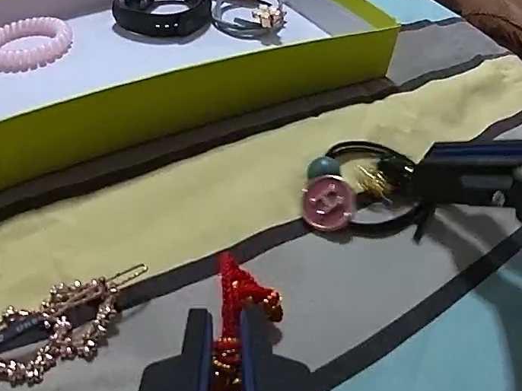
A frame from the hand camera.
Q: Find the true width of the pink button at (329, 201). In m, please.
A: Somewhere near 0.020 m.
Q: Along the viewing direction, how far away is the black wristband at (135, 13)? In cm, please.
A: Maybe 24.5 cm.
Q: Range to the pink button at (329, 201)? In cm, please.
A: Maybe 16.7 cm.
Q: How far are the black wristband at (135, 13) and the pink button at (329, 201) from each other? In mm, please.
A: Approximately 158 mm.
